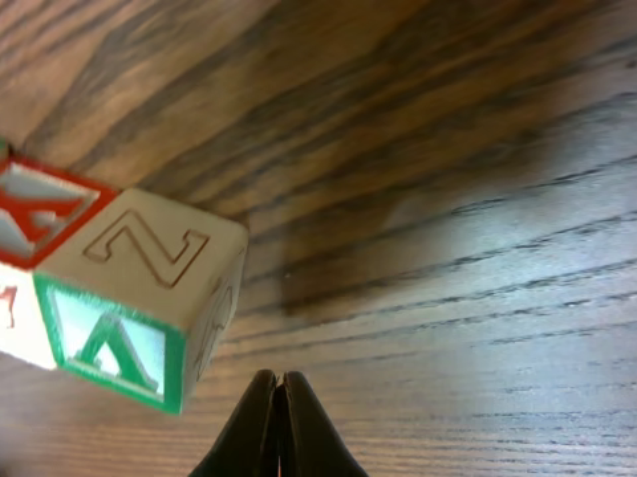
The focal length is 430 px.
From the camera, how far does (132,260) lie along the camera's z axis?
0.079m

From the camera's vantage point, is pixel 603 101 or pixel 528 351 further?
pixel 528 351

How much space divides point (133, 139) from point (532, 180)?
75 mm

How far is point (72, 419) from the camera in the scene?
0.176m

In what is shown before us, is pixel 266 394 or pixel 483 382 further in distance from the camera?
pixel 483 382

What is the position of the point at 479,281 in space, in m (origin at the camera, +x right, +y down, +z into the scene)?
(0.031, 0.008, 0.088)

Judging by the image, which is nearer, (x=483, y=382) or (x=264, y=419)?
(x=264, y=419)

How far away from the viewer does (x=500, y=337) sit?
0.309ft

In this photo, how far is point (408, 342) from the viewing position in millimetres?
102

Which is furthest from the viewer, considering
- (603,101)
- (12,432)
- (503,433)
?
(12,432)

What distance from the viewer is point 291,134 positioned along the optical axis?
0.078 m

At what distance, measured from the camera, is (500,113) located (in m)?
0.069

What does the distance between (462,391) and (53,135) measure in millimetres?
112

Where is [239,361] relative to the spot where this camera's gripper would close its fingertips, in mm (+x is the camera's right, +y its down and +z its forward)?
(-13, 1, 27)

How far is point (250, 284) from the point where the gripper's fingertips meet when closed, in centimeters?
2.6

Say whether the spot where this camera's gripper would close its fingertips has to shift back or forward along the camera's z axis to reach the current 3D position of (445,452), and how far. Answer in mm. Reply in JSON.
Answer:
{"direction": "forward", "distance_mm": 28}

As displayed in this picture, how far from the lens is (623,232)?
2.98 inches

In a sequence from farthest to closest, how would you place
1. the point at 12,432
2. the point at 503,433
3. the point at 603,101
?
the point at 12,432
the point at 503,433
the point at 603,101

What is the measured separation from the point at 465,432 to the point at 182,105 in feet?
0.346

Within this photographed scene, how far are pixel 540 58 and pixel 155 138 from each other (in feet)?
0.223

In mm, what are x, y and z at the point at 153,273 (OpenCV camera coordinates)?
(-31, 7, 78)

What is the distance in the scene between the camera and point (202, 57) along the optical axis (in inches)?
2.88

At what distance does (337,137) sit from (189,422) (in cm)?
12.3

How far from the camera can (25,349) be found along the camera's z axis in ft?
0.280

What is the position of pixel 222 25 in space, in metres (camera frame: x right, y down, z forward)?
(-0.016, -0.035, 0.069)

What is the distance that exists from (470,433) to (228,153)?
0.094 m

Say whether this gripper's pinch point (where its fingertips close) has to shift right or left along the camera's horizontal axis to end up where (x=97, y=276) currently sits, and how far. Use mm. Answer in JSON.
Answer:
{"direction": "left", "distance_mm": 31}
